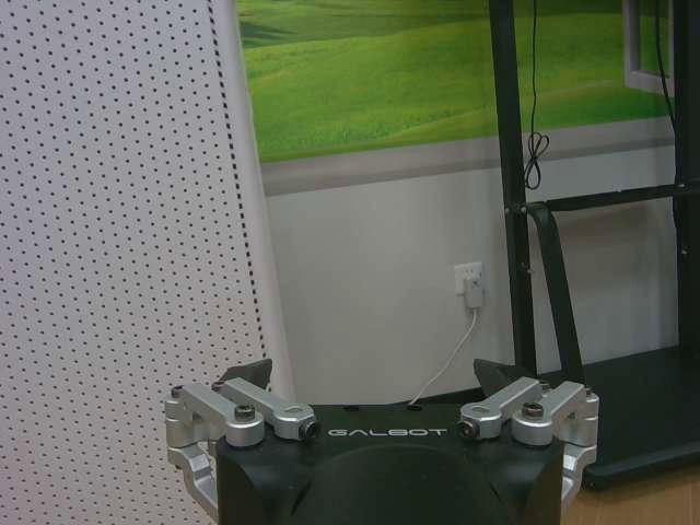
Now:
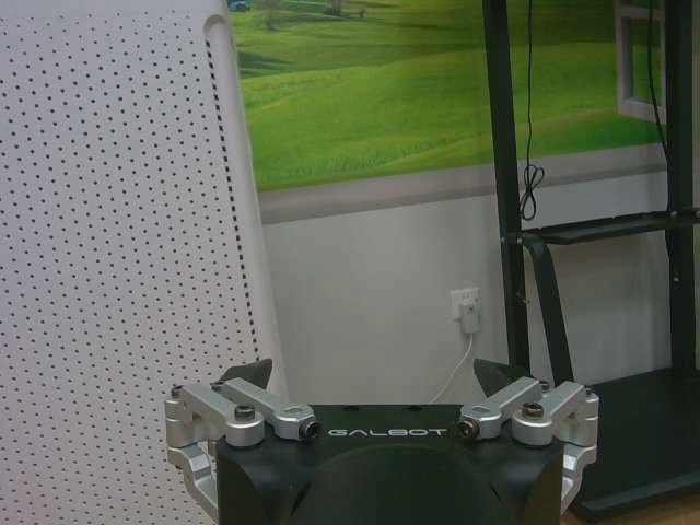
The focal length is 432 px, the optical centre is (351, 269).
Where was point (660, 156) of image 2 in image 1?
[668, 130]
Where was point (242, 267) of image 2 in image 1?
[242, 216]
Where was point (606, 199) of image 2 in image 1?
[612, 173]
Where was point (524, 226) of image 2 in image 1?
[529, 196]
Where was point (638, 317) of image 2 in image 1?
[645, 294]
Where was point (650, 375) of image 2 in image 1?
[657, 352]
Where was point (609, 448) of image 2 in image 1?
[616, 419]
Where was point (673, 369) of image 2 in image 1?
[680, 345]
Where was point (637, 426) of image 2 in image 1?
[644, 398]
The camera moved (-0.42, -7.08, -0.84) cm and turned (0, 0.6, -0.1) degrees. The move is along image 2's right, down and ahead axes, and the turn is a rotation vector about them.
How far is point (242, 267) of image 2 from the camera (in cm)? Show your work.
Match in image 1: (242, 216)
Lens distortion: small
Without the rotation = (242, 216) rotated by (0, -0.6, 0.1) degrees = (237, 216)
Parallax in y = 216 − 267 = -51 px
Pixels from centre = 216 − 269 = -53 px
Depth = (focal length × move down − pixels from centre × move ahead) ÷ parallax = (432 × (-7.08) − (-53) × (-0.84)) ÷ (-51) = (-3058.56 − 44.52) ÷ (-51) = -3103.08 ÷ (-51) = 60.8 cm
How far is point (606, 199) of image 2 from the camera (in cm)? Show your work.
Match in image 1: (612, 173)
Lens distortion: small
Without the rotation = (612, 173) rotated by (0, -0.6, 0.1) degrees = (606, 174)
Parallax in y = 174 − 199 = -25 px
Pixels from centre = 174 − 269 = -95 px
Depth = (focal length × move down − pixels from centre × move ahead) ÷ parallax = (432 × (-7.08) − (-95) × (-0.84)) ÷ (-25) = (-3058.56 − 79.8) ÷ (-25) = -3138.36 ÷ (-25) = 125.5 cm
